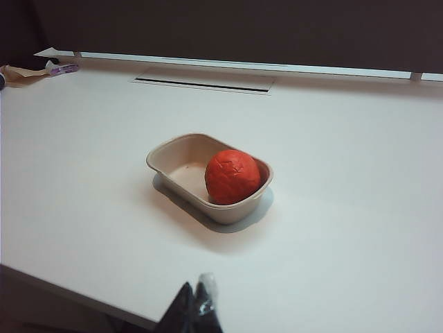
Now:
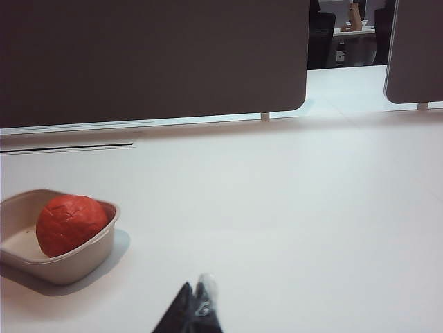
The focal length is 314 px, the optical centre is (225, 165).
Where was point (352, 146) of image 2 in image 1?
out of view
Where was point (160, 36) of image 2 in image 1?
out of view
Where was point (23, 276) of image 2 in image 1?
[189, 207]
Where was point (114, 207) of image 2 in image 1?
[267, 168]
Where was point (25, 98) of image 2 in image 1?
[175, 31]
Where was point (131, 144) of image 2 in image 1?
[267, 91]
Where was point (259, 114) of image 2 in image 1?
[408, 73]
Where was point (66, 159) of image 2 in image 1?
[209, 99]
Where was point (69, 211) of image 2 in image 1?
[235, 167]
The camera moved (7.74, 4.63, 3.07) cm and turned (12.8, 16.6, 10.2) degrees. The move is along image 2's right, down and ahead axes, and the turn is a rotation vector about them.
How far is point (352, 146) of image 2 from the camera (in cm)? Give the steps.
In image 1: out of view, so can't triangulate
Depth ≈ 63.7 cm
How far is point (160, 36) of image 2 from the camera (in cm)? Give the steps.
In image 1: out of view, so can't triangulate
Depth ≈ 73.2 cm
